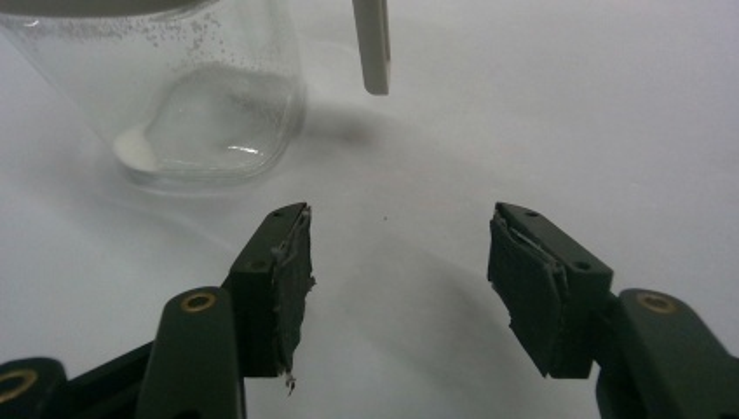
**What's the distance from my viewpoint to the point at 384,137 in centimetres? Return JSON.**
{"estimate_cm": 15.8}

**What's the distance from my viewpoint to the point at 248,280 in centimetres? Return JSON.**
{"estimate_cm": 6.7}

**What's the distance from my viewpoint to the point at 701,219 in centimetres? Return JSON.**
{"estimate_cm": 13.1}

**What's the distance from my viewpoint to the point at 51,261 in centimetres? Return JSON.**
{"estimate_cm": 13.2}

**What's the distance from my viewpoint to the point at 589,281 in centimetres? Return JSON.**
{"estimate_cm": 6.6}

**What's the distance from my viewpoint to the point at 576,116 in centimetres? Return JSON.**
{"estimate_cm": 16.0}

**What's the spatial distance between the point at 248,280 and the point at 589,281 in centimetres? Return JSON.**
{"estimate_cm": 6.0}

